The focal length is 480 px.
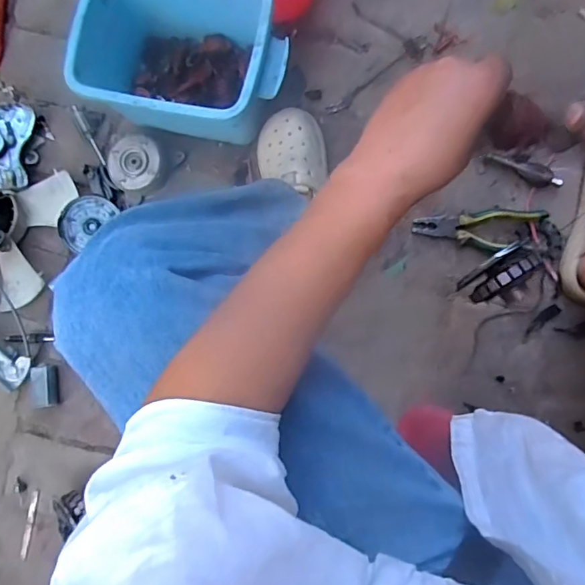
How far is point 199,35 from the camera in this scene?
0.752 m

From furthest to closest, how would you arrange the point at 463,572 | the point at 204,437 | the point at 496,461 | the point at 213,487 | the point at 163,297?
the point at 496,461
the point at 463,572
the point at 163,297
the point at 204,437
the point at 213,487

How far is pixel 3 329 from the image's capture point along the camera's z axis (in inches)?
31.07

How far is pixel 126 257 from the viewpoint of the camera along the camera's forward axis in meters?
0.325

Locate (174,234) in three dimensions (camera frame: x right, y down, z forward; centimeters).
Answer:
(-9.1, -4.4, 37.1)

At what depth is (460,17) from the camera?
76.9 centimetres

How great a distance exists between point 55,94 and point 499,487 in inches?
33.66

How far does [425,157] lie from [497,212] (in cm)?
48.4

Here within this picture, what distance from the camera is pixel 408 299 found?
0.754 m

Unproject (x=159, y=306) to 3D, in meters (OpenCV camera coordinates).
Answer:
(-0.087, 0.009, 0.317)

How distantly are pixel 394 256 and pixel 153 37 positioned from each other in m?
0.514

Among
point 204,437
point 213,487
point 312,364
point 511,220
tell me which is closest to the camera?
point 213,487

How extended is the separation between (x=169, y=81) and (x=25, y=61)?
268 mm

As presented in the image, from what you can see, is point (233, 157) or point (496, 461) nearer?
point (496, 461)

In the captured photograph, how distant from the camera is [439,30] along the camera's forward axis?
752 mm

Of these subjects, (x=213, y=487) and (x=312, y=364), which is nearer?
(x=213, y=487)

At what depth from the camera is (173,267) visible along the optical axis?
1.075 feet

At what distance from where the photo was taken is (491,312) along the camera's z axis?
2.429ft

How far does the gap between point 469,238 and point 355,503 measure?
48.3 cm

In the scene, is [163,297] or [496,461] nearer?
[163,297]

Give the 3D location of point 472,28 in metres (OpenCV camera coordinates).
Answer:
(0.286, -0.420, 0.768)

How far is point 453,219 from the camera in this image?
736mm

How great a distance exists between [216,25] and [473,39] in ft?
1.329
